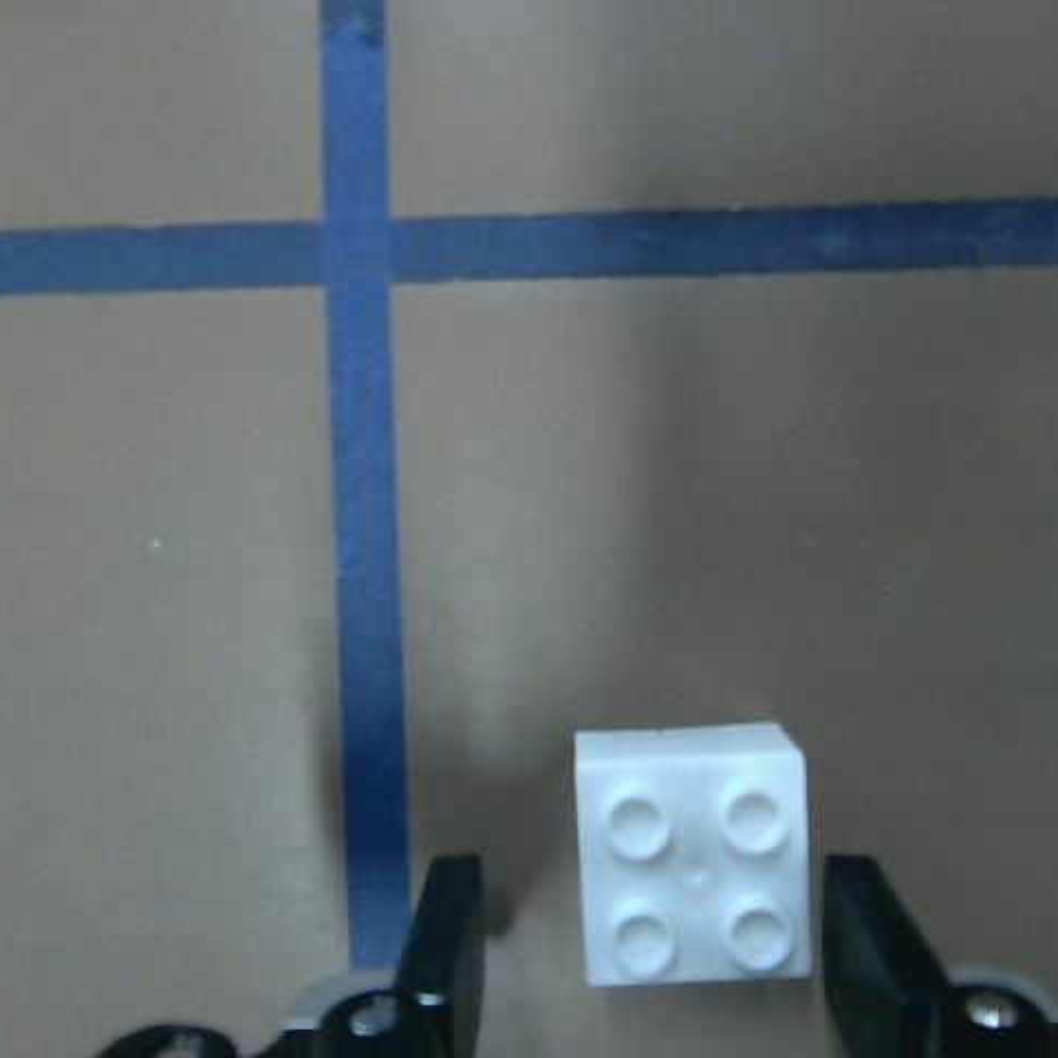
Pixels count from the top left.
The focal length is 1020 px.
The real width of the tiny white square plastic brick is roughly 3.2 centimeters.
